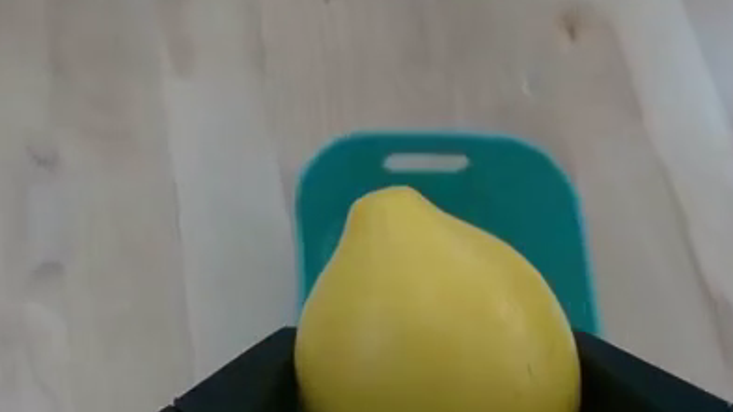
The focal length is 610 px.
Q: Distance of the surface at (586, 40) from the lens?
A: Roughly 32 cm from the viewpoint.
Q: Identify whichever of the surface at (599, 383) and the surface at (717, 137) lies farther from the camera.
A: the surface at (717, 137)
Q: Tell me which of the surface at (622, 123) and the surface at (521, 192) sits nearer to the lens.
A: The surface at (521, 192) is nearer the lens.
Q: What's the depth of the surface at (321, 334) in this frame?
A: 8 cm, roughly.
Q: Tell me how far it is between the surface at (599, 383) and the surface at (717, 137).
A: Looks like 28 cm.
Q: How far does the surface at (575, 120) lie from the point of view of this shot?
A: It's 30 cm away.
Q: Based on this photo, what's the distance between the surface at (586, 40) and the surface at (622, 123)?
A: Straight line: 5 cm.
